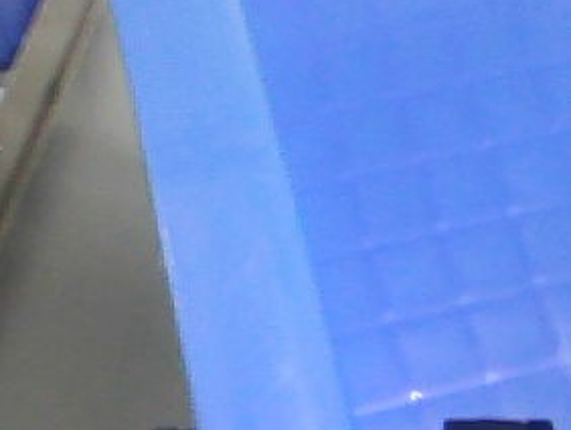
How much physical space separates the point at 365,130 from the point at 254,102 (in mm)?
150

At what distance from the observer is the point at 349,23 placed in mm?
288

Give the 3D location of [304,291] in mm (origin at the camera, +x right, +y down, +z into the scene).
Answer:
(2, 9, 116)

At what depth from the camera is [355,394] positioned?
293mm

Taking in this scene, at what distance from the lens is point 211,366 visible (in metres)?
0.109

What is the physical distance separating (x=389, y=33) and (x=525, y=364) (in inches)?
4.16

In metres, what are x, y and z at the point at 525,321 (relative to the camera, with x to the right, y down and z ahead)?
(0.062, 0.027, 0.255)

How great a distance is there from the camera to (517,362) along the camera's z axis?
0.777 ft

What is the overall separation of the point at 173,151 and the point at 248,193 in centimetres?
1.3

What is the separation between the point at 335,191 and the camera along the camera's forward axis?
276mm

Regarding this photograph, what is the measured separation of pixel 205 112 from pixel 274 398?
37mm

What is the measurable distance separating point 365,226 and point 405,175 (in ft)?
0.060

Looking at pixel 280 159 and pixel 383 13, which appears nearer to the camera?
pixel 280 159

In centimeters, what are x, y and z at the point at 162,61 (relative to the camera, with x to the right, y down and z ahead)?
(-1.6, -2.0, 13.1)

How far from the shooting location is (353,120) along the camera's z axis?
277mm

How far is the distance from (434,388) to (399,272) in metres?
0.032

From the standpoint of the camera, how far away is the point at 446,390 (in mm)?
254

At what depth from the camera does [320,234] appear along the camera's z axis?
30.3cm

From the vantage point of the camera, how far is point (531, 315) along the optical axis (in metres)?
0.256
